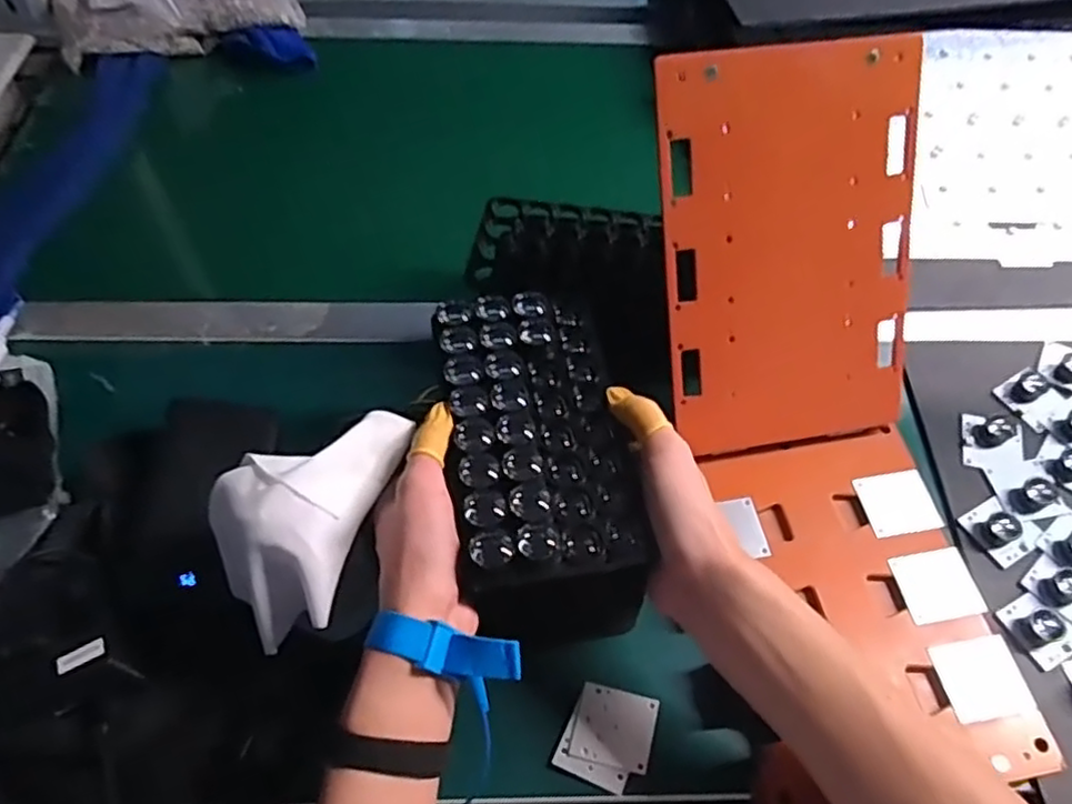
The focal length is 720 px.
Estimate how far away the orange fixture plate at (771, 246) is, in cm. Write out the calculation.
Edges: (787, 43), (811, 441)
Real span ≈ 25.3 cm
Span in pixels = √((811 - 787)² + (441 - 43)²) = 399 px
Depth = focal length × real span / span in pixels = 720 × 25.3 / 399 = 45.7 cm
